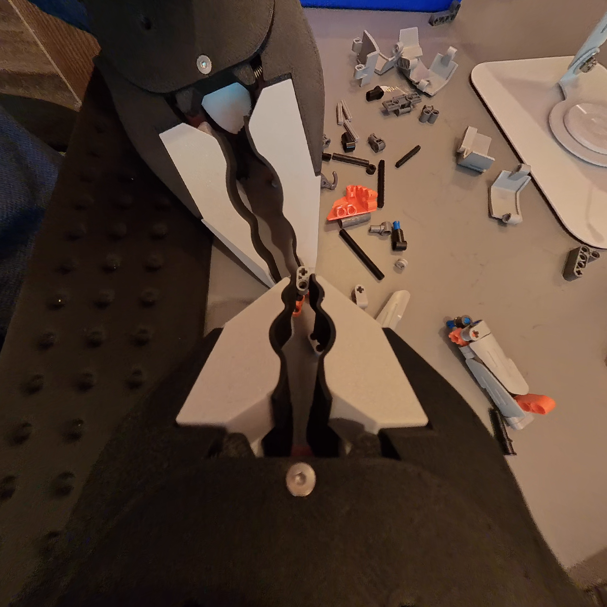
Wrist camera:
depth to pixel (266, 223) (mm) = 190
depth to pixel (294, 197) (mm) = 134
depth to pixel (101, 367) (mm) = 130
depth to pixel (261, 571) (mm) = 39
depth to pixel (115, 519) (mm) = 44
